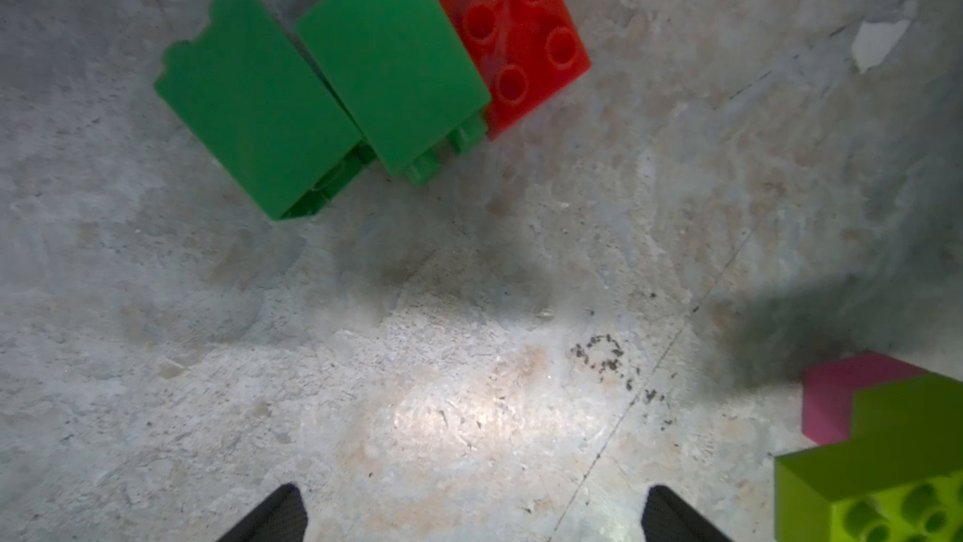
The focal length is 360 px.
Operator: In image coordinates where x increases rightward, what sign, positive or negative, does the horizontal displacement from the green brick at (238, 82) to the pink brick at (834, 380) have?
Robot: positive
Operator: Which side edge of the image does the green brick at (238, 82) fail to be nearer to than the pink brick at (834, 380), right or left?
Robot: right
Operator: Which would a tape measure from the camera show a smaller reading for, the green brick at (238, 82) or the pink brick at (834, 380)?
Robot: the green brick
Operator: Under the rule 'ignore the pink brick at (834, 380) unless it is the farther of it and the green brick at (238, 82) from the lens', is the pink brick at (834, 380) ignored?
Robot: no
